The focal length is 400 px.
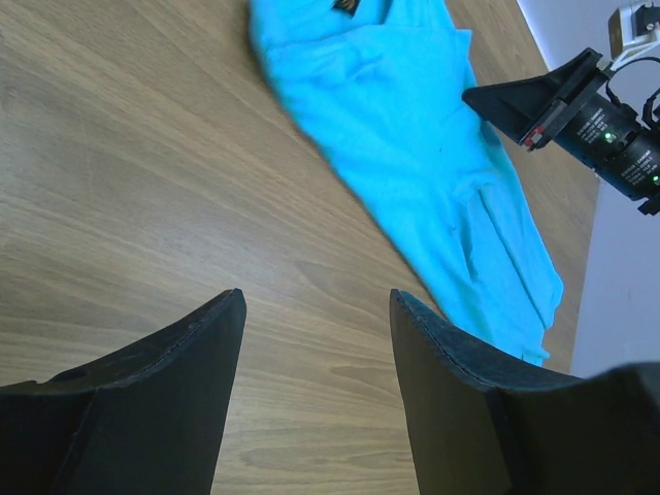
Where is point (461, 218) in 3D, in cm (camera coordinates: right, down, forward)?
(13.7, -3.8, 43.1)

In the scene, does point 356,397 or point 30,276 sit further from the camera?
point 356,397

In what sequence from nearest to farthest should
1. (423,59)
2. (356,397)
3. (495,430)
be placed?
(495,430)
(356,397)
(423,59)

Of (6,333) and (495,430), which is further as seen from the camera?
(6,333)

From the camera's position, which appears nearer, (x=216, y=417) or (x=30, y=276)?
(x=216, y=417)

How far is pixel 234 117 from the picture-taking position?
0.827ft

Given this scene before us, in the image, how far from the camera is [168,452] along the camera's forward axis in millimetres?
80

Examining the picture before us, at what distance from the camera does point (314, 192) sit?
0.30 meters

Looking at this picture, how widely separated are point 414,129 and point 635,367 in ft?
1.19

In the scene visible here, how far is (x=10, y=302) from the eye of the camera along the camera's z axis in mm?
179

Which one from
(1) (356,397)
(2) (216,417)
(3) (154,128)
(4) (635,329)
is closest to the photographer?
(2) (216,417)

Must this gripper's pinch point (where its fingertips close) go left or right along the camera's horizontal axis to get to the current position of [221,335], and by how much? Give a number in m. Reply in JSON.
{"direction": "left", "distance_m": 0.026}

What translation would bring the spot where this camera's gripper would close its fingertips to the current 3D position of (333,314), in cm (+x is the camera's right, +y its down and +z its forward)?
(0.6, 3.2, 17.3)

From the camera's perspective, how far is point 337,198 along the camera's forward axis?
31.9cm

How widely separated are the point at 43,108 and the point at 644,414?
9.18 inches

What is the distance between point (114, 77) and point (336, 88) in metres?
0.15

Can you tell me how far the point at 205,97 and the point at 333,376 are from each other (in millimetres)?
224

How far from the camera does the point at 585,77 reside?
0.38 metres

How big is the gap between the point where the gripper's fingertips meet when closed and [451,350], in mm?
70

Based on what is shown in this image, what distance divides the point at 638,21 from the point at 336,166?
31.8 cm

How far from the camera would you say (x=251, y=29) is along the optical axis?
25.5cm

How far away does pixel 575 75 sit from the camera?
1.240 ft

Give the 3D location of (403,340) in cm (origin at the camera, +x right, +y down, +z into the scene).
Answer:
(2.1, 2.6, 11.9)

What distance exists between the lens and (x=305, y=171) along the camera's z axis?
295 mm

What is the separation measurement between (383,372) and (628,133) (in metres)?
0.32

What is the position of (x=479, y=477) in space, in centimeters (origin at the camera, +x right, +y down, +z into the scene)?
(2.5, 3.8, 6.8)

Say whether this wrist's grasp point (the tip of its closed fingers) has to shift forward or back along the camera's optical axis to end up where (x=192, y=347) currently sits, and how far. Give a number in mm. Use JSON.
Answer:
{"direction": "back", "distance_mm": 56}
